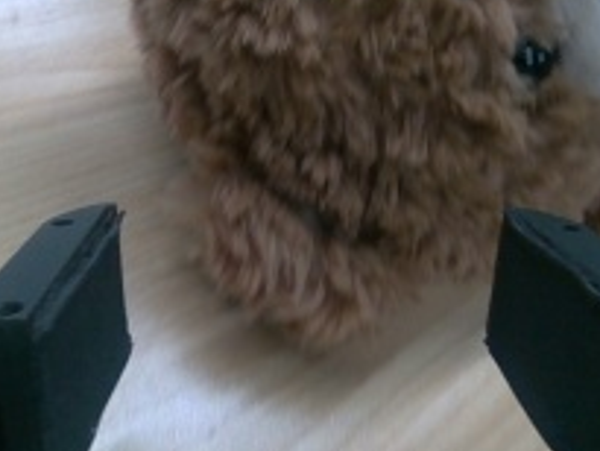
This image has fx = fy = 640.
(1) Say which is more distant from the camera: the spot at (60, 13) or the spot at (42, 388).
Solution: The spot at (60, 13) is the more distant one.
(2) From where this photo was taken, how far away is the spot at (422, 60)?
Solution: Looks like 0.126 m.
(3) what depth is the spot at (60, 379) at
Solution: Depth: 0.075 m.
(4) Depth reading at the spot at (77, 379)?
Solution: The camera is 0.080 m from the spot at (77, 379).
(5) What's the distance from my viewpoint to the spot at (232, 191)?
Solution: The camera is 0.140 m from the spot at (232, 191).
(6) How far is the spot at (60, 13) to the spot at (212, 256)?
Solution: Best guess: 0.122 m.
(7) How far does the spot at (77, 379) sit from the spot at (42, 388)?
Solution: 0.010 m or so.
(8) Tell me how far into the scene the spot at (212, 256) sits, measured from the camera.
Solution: 0.141 m from the camera.
